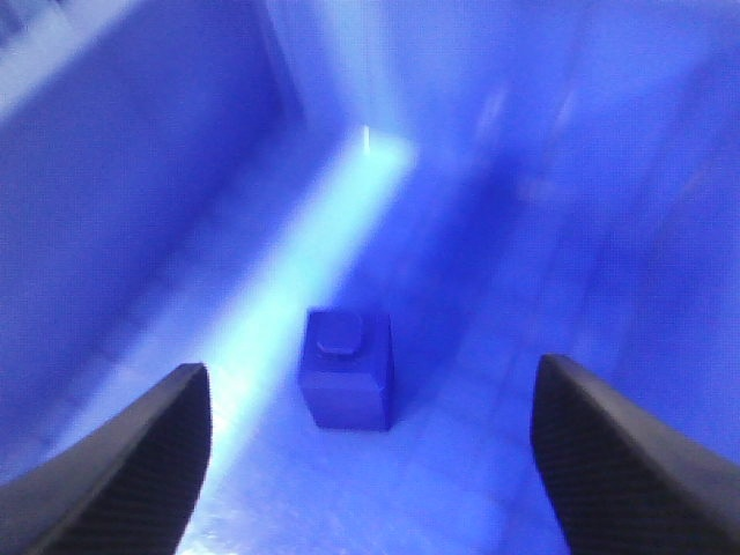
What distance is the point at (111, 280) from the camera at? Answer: 0.375 m
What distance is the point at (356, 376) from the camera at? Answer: 0.302 m
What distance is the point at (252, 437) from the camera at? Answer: 0.354 m
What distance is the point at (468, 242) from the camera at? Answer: 0.434 m
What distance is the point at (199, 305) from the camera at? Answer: 0.416 m
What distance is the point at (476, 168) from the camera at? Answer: 0.441 m
